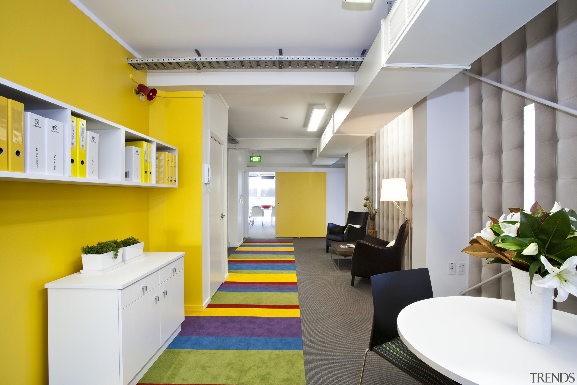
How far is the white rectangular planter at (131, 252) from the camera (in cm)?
229.9
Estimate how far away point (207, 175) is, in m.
3.227
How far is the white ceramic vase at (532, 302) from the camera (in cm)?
107.8
